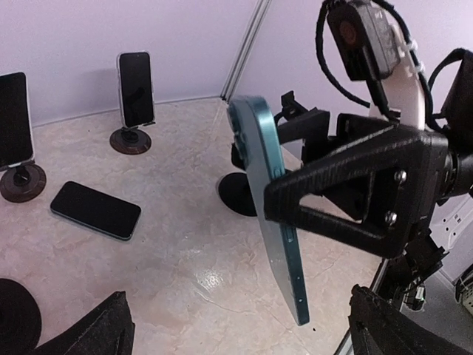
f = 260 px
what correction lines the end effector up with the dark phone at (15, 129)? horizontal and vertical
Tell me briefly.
Translate 336 millimetres to the left and 25 millimetres up.
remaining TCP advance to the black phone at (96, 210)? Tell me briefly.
Still 251 millimetres.
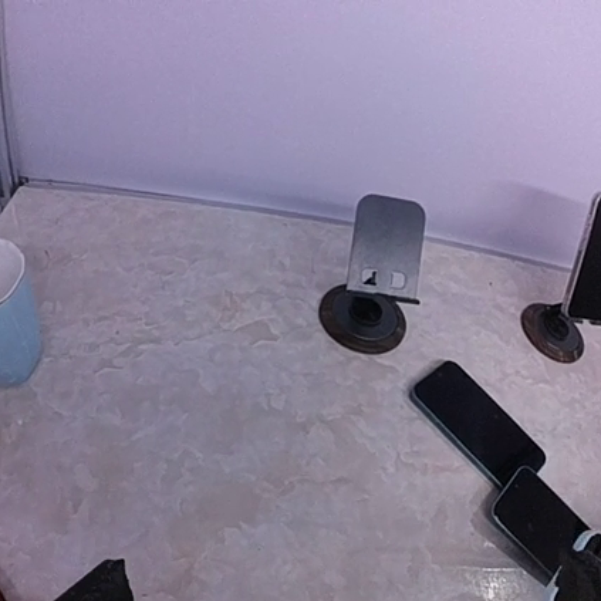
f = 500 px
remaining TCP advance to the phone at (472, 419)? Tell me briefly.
Still 328 millimetres.
